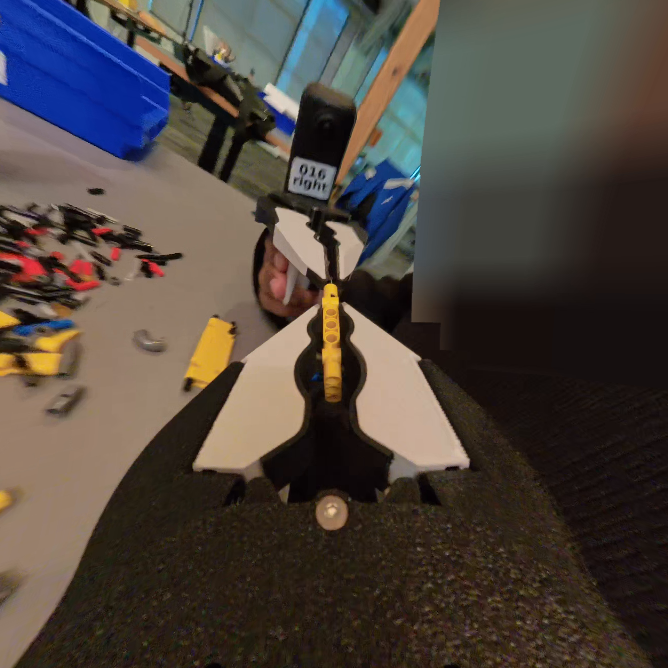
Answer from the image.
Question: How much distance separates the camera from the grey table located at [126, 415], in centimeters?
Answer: Approximately 15.8 cm

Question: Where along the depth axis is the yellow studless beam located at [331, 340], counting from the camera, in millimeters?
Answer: Approximately 123 mm

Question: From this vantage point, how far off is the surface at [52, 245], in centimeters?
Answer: Approximately 21.3 cm

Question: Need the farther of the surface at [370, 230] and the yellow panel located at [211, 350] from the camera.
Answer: The surface at [370, 230]

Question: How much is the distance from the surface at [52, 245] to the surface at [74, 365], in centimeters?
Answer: Approximately 12.0 cm

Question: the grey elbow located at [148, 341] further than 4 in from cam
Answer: Yes

